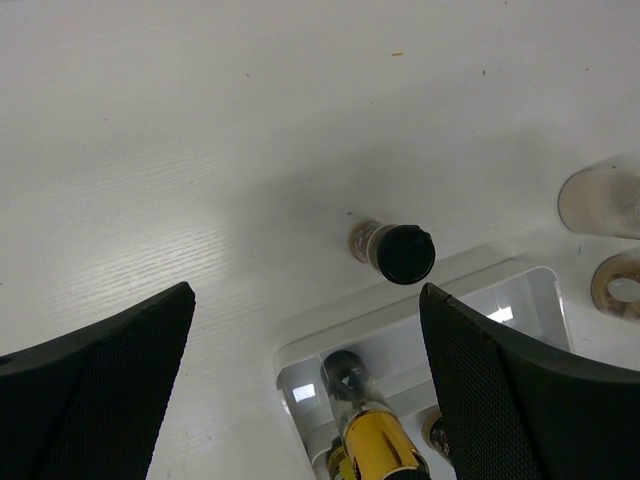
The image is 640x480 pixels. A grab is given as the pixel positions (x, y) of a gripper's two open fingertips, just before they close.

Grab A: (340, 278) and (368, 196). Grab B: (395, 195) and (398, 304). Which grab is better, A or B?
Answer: B

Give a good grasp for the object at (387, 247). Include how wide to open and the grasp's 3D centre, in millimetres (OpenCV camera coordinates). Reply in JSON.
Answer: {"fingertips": [[378, 290], [406, 210]], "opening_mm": 64, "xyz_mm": [54, 5, 295]}

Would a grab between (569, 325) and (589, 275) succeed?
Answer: No

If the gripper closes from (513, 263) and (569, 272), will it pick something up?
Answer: No

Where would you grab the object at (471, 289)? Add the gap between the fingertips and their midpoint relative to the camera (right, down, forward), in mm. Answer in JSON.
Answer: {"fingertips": [[514, 286], [564, 305]], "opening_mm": 61, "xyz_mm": [218, 52, 386]}

